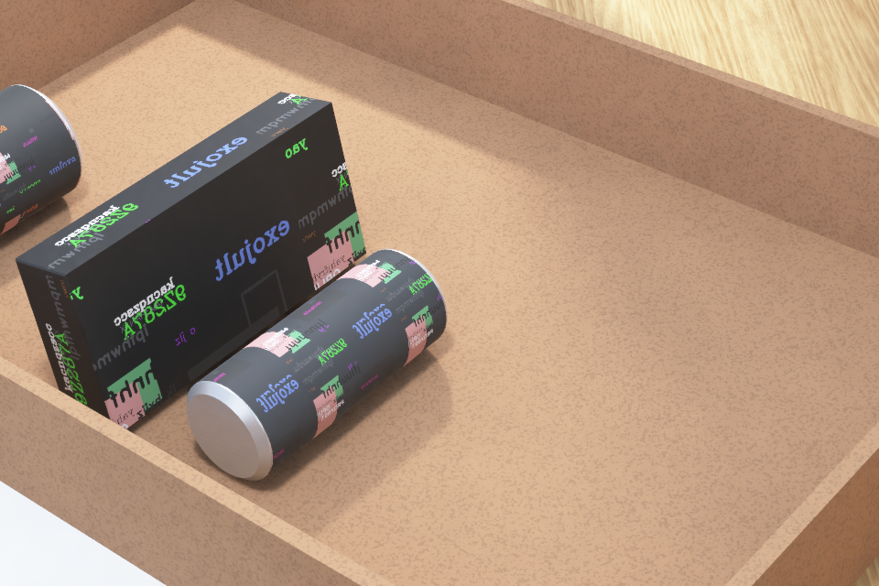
| distance from camera to the box at pixel 194,258 | 933 mm |
| the can at pixel 316,364 observed depth | 893 mm |
| nearer the camera, the surface at 819,537 or the surface at 232,323 | The surface at 819,537 |
| larger camera distance the surface at 725,153 or the surface at 115,235 | The surface at 725,153 |
